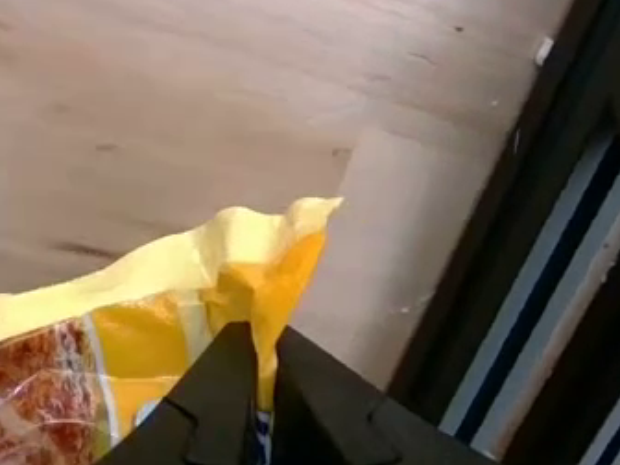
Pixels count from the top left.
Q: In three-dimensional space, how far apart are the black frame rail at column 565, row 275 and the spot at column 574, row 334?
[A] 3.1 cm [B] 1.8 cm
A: A
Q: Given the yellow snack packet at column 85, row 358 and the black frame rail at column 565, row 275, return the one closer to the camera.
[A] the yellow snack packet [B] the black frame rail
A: A
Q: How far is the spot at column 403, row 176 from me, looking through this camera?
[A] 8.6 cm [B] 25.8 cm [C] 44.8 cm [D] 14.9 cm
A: D
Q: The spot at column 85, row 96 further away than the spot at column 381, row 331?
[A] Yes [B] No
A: B
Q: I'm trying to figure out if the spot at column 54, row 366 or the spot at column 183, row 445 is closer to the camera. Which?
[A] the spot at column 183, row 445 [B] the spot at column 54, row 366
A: A
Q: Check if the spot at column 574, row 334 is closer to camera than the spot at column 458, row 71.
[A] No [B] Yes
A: A
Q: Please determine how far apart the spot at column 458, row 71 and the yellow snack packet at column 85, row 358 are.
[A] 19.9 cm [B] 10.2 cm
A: B
